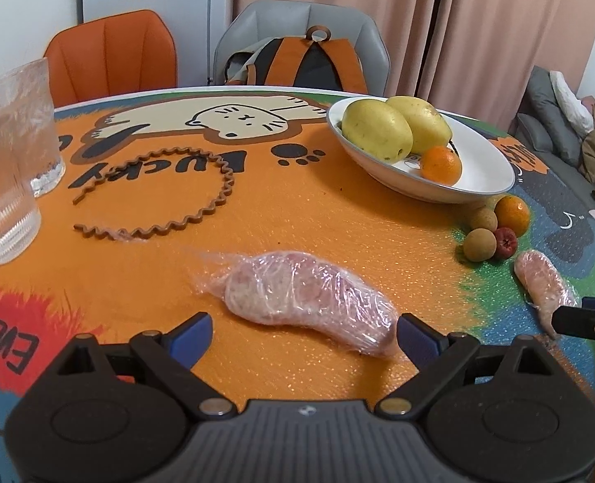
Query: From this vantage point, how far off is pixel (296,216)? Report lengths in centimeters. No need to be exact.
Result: 23 centimeters
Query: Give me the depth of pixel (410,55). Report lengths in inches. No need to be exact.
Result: 51 inches
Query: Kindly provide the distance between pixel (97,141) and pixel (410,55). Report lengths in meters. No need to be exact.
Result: 1.55 meters
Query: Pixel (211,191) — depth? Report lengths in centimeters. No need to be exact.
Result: 24 centimeters
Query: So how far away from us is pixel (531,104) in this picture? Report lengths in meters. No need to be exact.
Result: 1.49 meters
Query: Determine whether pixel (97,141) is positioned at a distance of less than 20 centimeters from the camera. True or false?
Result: false
